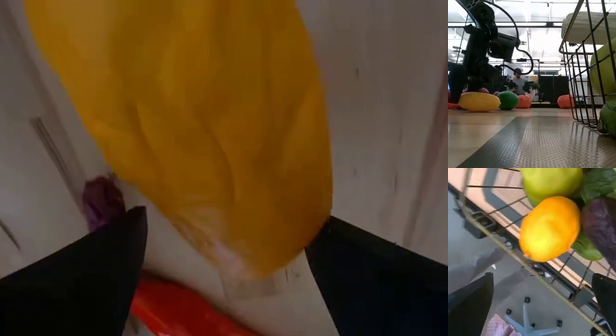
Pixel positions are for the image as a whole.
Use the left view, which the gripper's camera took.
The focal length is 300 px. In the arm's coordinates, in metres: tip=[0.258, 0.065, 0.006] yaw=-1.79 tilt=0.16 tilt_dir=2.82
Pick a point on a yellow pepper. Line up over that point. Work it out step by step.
Yellow pepper: at (201, 121)
Where the gripper would land: (230, 223)
Gap right in the picture ≈ -0.010 m
Gap up in the picture ≈ 0.046 m
Picture right, in the arm's axes = (cos(yaw), sin(yaw)) = (cos(-1.79), sin(-1.79)) = (-0.217, -0.976)
Picture up, in the arm's axes = (-sin(yaw), cos(yaw)) = (0.976, -0.217)
Move = gap right · picture right + gap up · picture up = -0.010 · (-0.217, -0.976) + 0.046 · (0.976, -0.217) = (0.047, 0.000) m
Goal = tip + move = (0.258, 0.065) + (0.047, 0.000) = (0.305, 0.065) m
Distance to move = √(0.047² + 0.000²) = 0.047 m
Already lined up (within 0.02 m)? 0.047 ≥ 0.02, so no
